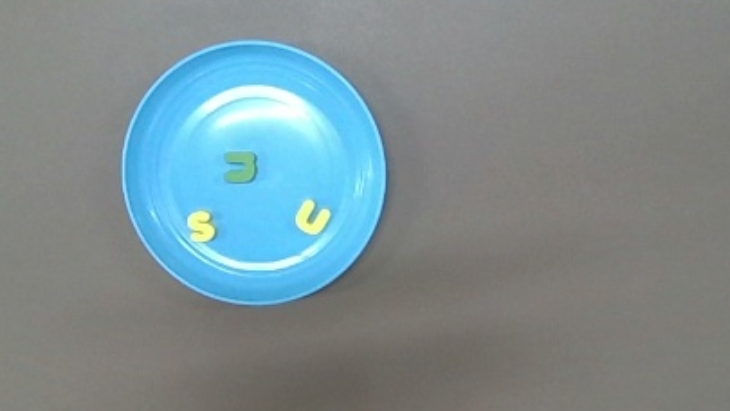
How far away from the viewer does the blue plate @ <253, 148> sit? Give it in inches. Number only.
21.2
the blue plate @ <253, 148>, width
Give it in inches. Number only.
7.8
